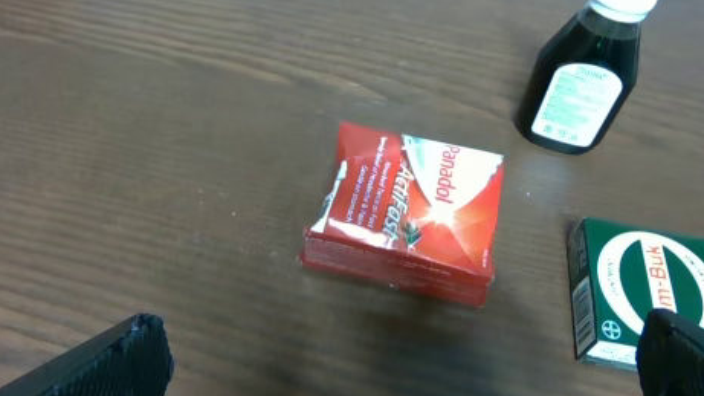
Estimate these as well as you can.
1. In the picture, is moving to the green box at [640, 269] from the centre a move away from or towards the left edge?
away from
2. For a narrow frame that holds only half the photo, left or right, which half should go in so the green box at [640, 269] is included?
right
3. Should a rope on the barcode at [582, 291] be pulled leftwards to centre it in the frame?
yes
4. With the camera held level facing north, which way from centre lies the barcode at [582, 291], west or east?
east
